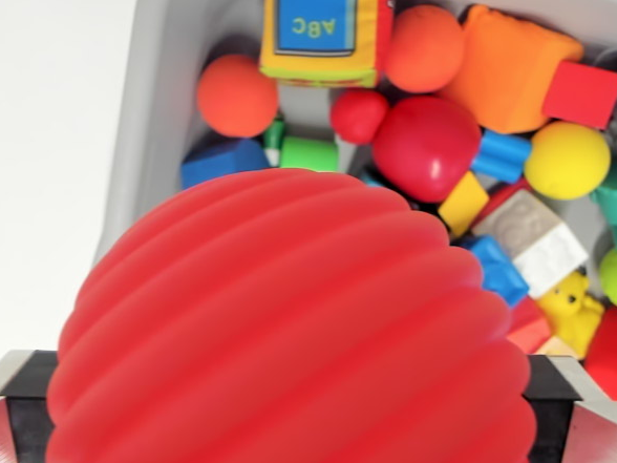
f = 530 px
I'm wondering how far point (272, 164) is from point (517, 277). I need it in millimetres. around 212mm
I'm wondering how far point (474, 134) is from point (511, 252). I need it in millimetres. around 98mm
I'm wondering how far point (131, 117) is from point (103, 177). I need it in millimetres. around 156mm
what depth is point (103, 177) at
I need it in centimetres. around 46.4cm
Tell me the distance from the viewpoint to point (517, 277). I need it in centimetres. around 40.5cm
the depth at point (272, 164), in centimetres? around 43.7cm
